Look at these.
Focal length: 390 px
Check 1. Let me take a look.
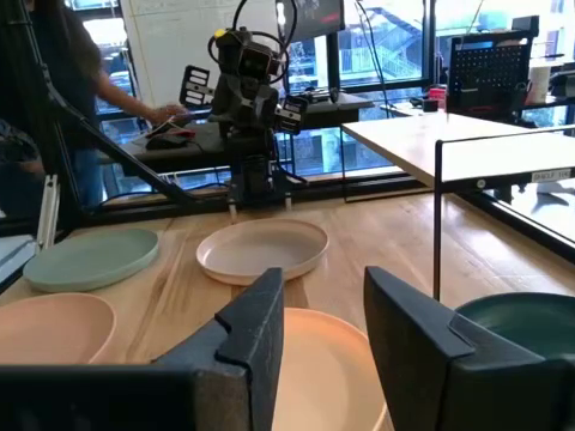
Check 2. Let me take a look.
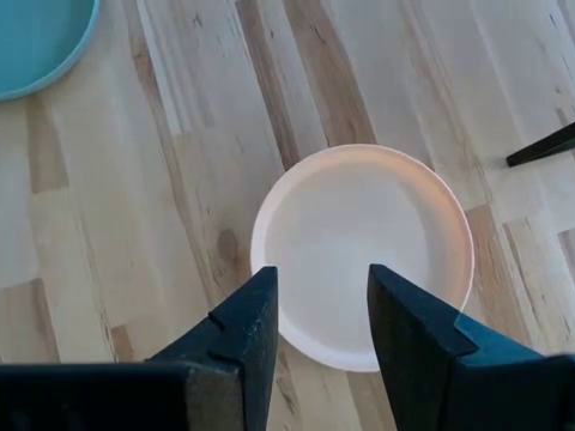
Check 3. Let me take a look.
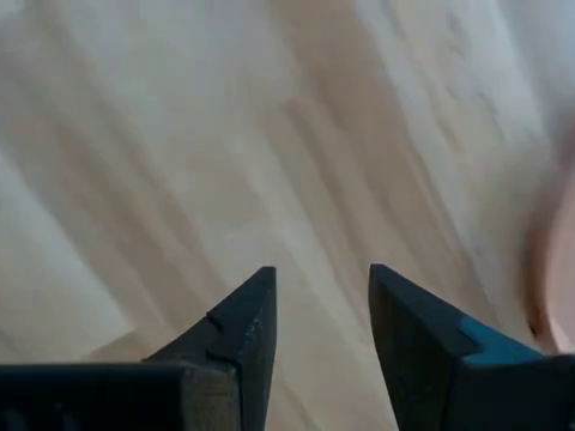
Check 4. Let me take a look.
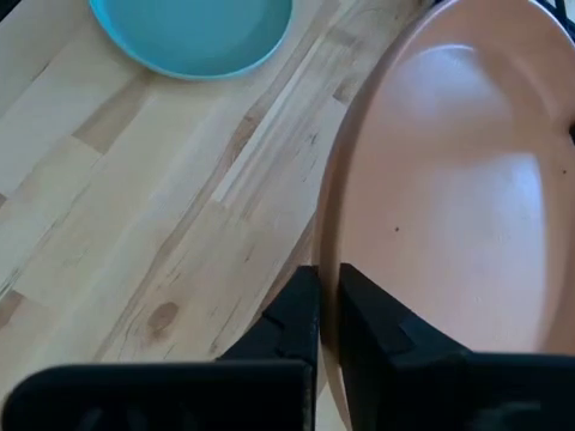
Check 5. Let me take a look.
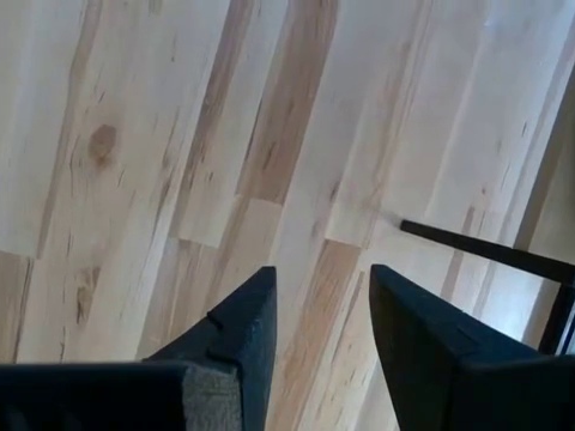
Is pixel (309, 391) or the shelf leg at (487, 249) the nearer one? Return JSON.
{"value": "shelf leg at (487, 249)"}
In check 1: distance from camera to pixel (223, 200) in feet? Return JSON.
{"value_ft": 2.5}
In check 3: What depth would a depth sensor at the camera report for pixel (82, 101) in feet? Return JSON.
{"value_ft": 0.6}
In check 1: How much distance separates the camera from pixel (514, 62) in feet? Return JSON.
{"value_ft": 7.2}
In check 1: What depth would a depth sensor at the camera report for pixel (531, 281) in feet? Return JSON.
{"value_ft": 1.4}
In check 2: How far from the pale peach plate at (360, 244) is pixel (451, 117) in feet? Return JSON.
{"value_ft": 0.5}
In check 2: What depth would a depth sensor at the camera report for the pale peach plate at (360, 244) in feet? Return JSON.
{"value_ft": 1.1}
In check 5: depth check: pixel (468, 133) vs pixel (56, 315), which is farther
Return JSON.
{"value": "pixel (468, 133)"}
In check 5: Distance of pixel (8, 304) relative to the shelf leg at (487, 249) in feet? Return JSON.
{"value_ft": 1.2}
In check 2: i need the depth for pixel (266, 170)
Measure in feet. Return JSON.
{"value_ft": 1.1}
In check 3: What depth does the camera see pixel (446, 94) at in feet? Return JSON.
{"value_ft": 0.6}
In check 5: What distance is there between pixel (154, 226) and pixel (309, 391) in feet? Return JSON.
{"value_ft": 0.7}
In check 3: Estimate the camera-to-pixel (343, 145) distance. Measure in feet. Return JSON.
{"value_ft": 0.6}
